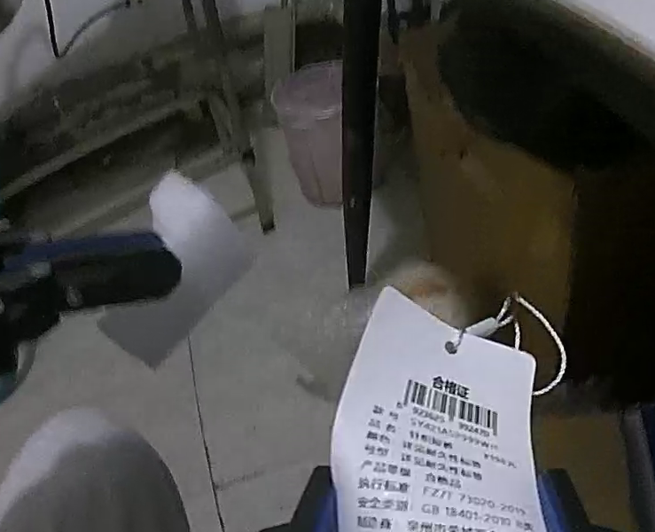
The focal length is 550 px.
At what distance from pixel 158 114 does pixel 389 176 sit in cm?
61.8

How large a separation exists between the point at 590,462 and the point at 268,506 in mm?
549

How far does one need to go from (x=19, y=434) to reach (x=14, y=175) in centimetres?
76.1

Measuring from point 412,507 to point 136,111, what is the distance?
5.390 ft

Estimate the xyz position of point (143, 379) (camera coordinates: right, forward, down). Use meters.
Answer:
(-0.367, 1.006, 0.207)

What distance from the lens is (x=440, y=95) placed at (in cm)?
63.2

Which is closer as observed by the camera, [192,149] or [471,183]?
[471,183]

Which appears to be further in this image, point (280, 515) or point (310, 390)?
point (310, 390)

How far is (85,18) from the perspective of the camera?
1303mm

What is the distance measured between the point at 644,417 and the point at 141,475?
14.09 inches

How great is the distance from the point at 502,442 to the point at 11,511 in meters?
0.299

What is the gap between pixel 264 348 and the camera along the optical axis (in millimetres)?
997

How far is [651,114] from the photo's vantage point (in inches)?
6.01

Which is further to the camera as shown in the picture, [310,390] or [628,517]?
[310,390]

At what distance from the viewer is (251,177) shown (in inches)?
45.35

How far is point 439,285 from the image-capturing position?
0.743m

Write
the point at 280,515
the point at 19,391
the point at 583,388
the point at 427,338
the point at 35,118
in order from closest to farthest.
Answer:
the point at 427,338
the point at 583,388
the point at 280,515
the point at 19,391
the point at 35,118

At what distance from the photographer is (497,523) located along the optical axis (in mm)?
101

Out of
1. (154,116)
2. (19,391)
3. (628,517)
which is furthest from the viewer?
(154,116)

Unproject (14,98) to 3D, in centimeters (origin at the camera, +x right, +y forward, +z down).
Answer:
(-96.2, 139.0, -52.1)

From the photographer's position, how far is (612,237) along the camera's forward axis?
0.483 meters

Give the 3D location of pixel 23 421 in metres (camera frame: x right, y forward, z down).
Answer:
(-0.668, 0.999, 0.298)

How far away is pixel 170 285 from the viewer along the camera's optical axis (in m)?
0.181
